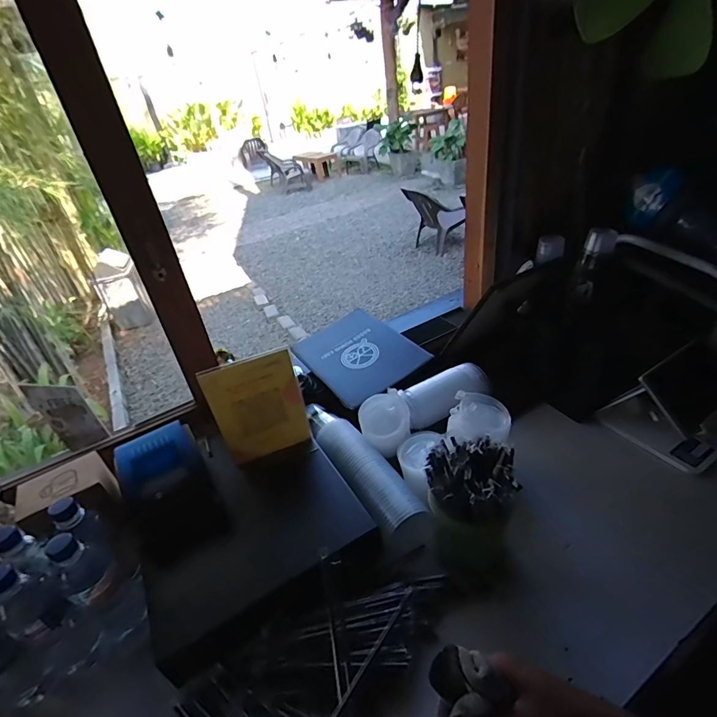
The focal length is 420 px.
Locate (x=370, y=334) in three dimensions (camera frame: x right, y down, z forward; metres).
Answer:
(0.030, -0.060, 1.067)

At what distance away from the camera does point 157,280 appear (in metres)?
0.759

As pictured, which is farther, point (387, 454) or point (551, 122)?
point (551, 122)

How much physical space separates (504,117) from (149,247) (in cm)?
74.1

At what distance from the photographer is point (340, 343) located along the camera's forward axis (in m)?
1.079

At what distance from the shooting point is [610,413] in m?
0.843

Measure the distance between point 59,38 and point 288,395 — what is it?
58.9cm

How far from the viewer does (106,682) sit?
23.20 inches

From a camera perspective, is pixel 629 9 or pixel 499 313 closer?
pixel 629 9

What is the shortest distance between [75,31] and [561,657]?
1.050 meters

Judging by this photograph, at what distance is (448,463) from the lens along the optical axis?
1.914ft

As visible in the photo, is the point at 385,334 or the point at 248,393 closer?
the point at 248,393

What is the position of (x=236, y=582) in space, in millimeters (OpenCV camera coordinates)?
(-194, 357, 669)

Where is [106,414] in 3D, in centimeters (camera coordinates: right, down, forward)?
(-149.8, 33.4, 249.7)

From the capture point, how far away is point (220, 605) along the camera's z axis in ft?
2.124

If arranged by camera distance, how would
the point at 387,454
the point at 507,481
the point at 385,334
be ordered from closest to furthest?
the point at 507,481 < the point at 387,454 < the point at 385,334

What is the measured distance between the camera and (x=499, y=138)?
35.13 inches

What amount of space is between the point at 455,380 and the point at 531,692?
562mm

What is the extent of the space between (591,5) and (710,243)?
0.606 m

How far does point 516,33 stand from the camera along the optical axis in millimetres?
816

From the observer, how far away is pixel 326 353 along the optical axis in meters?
1.048

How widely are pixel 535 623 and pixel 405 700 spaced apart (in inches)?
7.89

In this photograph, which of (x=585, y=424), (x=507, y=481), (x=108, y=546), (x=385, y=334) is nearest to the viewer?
(x=507, y=481)
